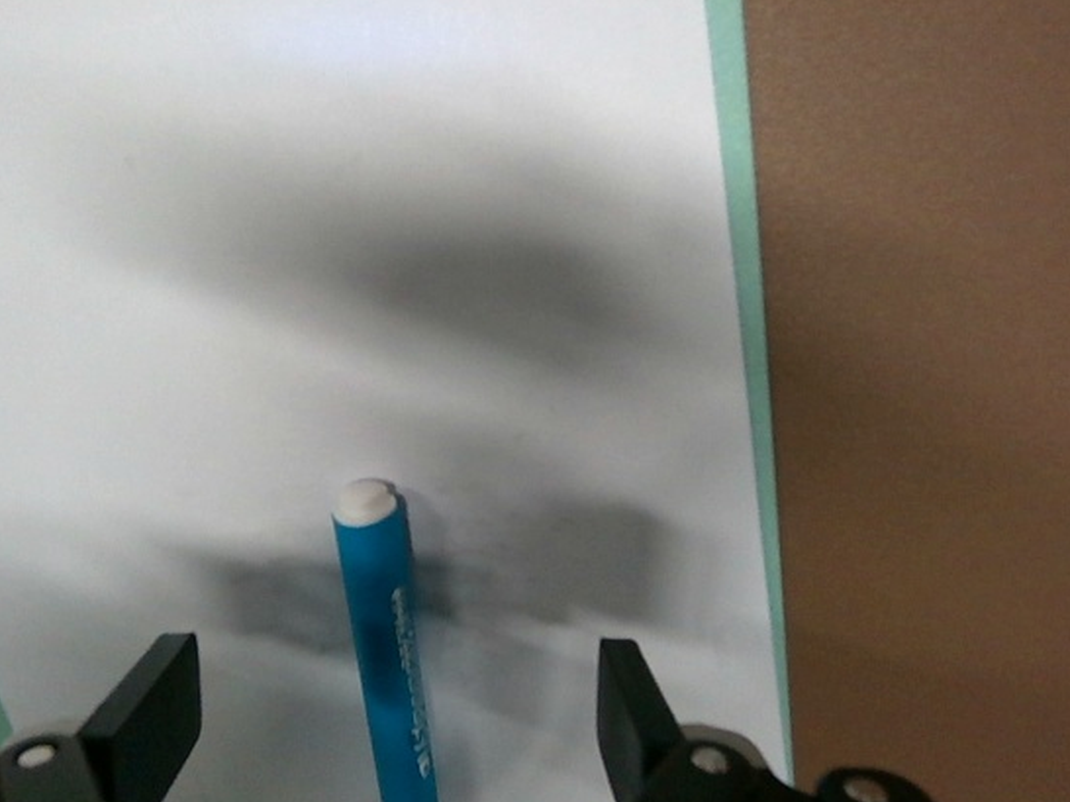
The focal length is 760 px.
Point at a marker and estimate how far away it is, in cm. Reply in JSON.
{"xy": [383, 681], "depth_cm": 18.6}
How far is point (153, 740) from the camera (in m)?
0.127
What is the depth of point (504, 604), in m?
0.191
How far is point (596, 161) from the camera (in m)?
0.159
